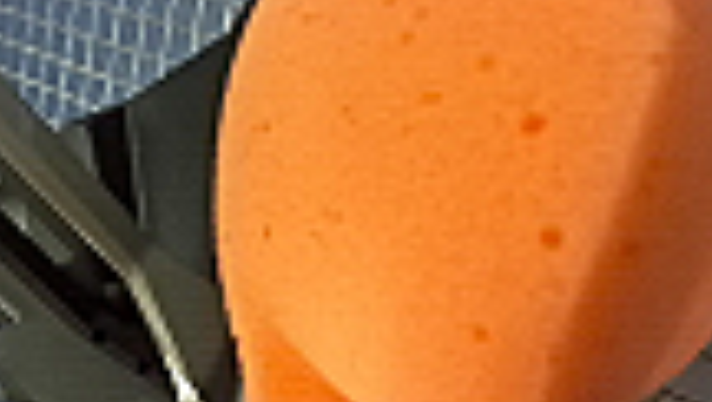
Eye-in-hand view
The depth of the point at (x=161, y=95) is 54.8 centimetres.
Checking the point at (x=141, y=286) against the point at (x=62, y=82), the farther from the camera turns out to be the point at (x=62, y=82).
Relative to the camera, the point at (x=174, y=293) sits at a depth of 34.5 centimetres.
